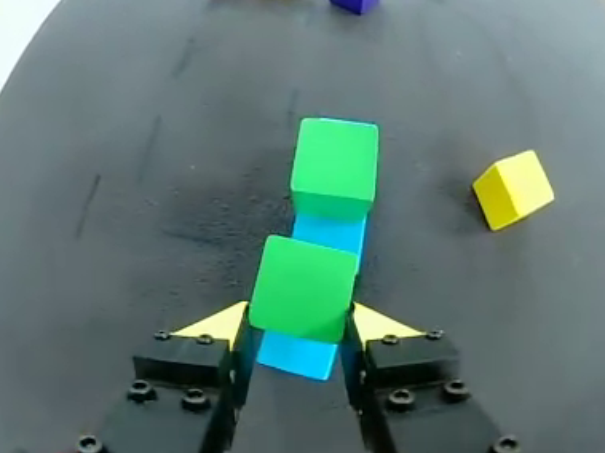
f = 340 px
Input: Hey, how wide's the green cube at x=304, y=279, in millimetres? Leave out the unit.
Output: 31
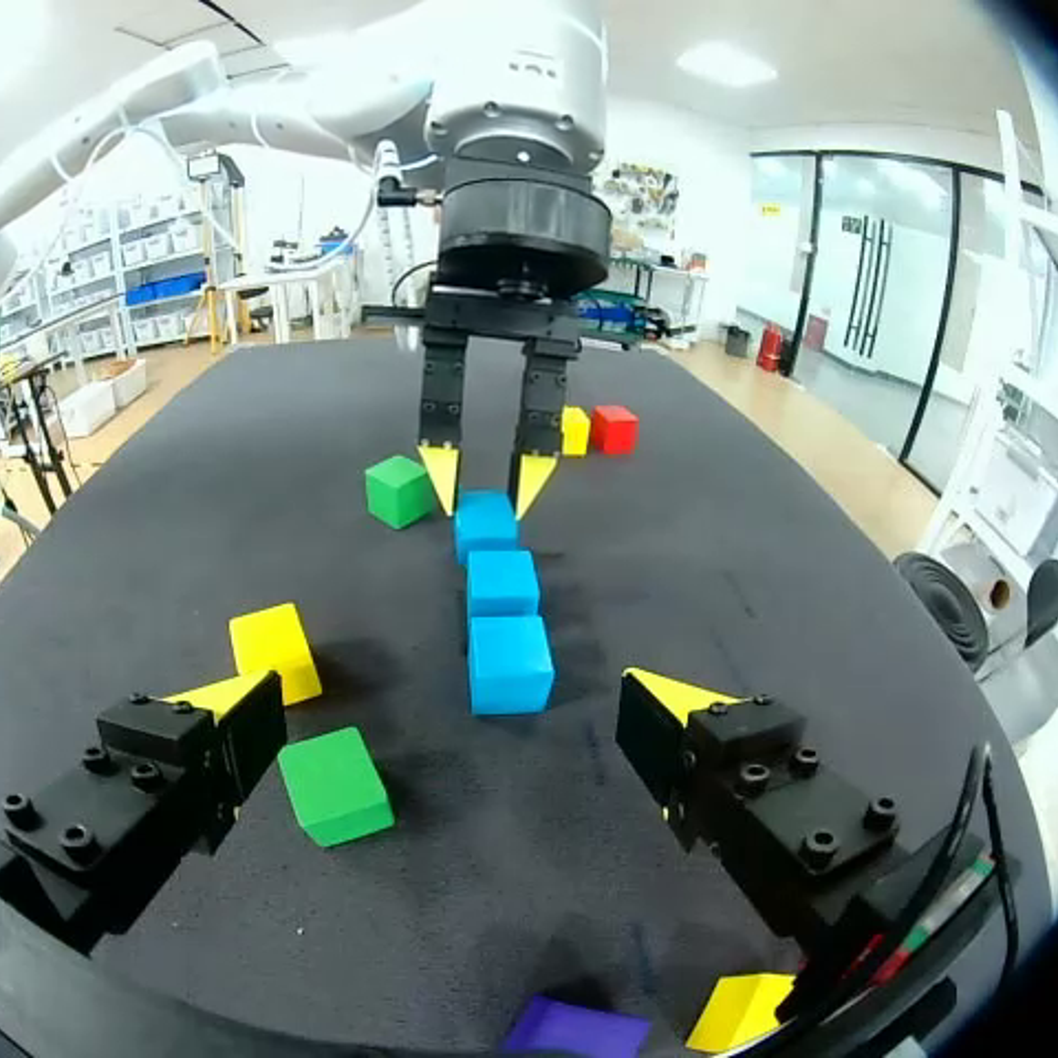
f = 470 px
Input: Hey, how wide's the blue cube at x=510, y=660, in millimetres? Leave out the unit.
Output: 31
